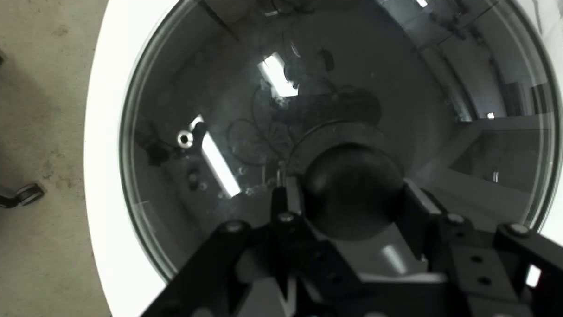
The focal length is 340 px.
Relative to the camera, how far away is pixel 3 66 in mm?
1115

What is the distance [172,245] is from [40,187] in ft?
3.994

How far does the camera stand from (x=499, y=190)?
0.222 meters

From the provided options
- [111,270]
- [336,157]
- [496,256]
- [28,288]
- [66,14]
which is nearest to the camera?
[496,256]

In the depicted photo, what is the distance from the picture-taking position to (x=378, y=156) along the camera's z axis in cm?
15.6

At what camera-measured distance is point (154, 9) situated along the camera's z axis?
0.992ft

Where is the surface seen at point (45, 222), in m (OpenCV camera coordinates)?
(-0.827, 0.223, 1.197)

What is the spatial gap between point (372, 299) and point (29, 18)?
54.31 inches

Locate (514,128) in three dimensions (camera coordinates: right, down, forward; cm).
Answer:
(14.8, -1.9, 21.5)

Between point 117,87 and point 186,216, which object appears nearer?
point 186,216

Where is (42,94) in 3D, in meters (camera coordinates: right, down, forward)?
(-0.785, -0.211, 1.129)

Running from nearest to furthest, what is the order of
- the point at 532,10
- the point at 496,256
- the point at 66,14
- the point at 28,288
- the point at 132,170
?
the point at 496,256 < the point at 132,170 < the point at 532,10 < the point at 66,14 < the point at 28,288

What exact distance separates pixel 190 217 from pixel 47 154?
3.898 ft

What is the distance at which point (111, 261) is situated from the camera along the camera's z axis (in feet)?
1.150

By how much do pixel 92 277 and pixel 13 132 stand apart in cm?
56.8

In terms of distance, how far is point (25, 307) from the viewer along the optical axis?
126.1 centimetres

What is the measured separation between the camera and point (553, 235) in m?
0.335

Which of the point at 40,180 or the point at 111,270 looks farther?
the point at 40,180

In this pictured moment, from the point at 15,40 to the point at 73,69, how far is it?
0.197 meters

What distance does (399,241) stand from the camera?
21.6 cm

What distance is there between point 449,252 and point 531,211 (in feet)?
0.536

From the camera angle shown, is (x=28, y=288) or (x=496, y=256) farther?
(x=28, y=288)

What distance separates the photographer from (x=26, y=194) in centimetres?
112.9
